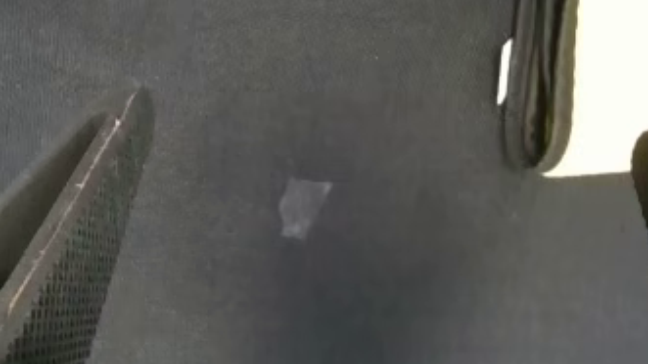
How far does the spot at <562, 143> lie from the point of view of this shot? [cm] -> 26.2 centimeters
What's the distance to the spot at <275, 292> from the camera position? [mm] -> 271 millimeters
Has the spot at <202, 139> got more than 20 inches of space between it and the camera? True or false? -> False
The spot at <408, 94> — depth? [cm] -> 26.9 centimeters
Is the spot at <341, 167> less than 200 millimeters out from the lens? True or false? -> False
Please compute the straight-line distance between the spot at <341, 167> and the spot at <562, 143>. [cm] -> 9.2 centimeters
